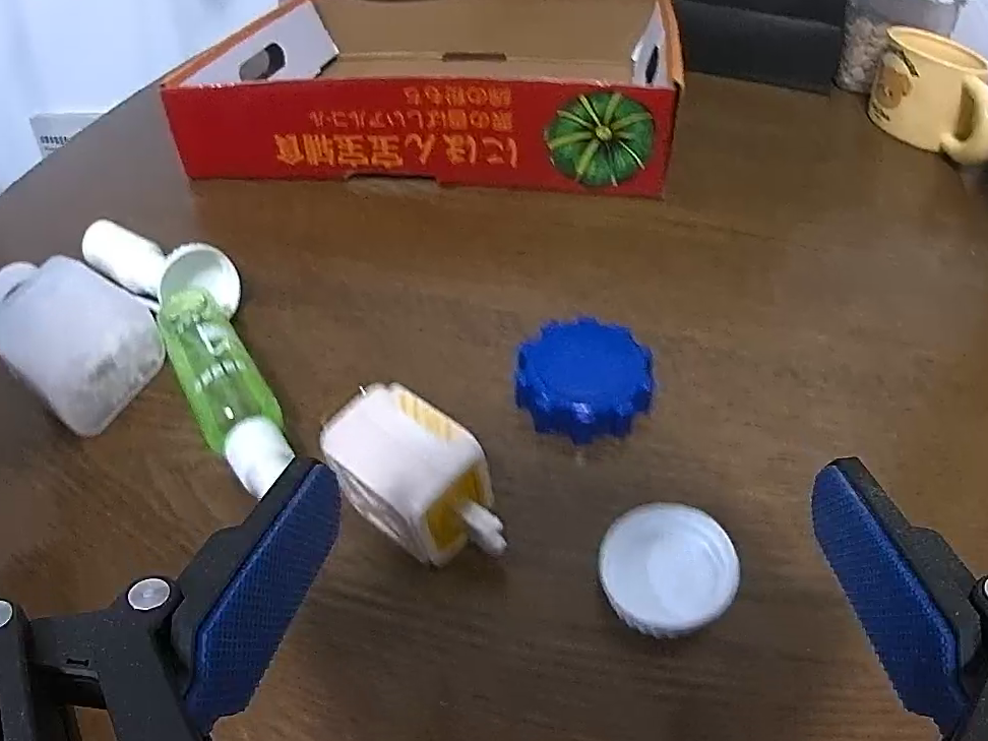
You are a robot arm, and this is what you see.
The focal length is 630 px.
In a depth map from this camera where larger values mean farther, would the blue gear-shaped cap located at x=583, y=376 have a smaller value than the yellow mug?
Answer: yes
With +z pointing forward from the camera, does the blue gear-shaped cap located at x=583, y=376 have the greater z coordinate compared with the yellow mug?
Answer: no
If a zoomed-in crop is centered on the yellow mug and I want it on the blue gear-shaped cap located at x=583, y=376 instead, which way do I slide the crop, left or right?
Answer: left
Poking the blue gear-shaped cap located at x=583, y=376 so it drifts toward the yellow mug: left or right side, as the camera sees it?
Answer: left
